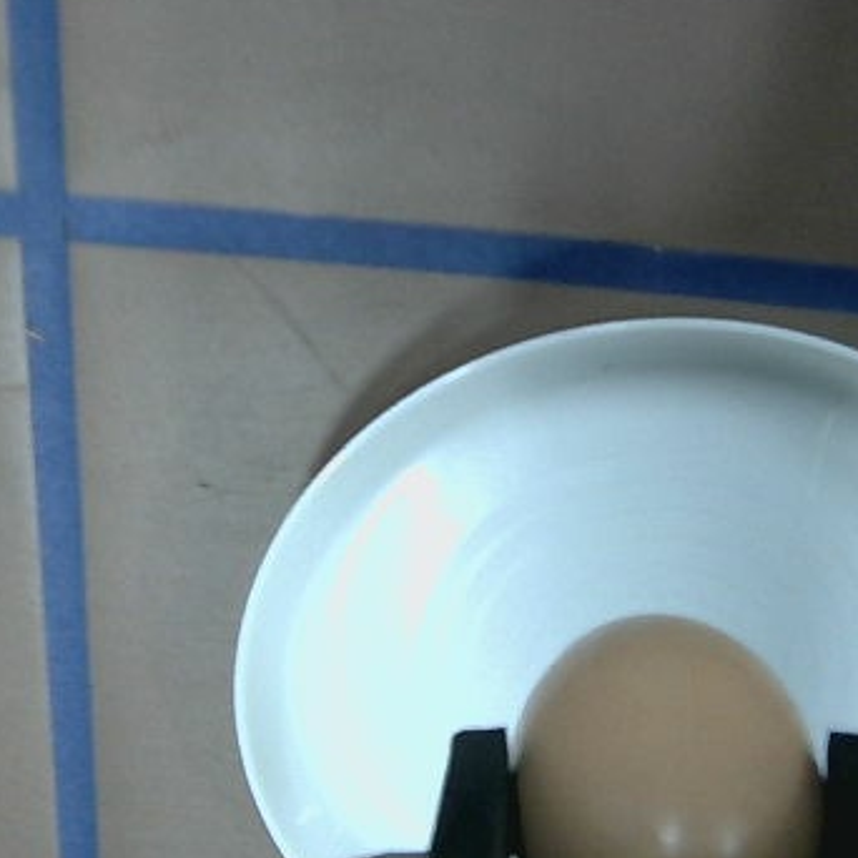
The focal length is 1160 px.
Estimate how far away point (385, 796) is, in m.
0.273
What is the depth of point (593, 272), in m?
0.233
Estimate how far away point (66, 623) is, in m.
0.265
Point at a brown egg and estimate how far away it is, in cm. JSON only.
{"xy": [666, 763], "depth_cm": 13.8}
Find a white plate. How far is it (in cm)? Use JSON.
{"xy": [756, 480], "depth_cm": 24.2}
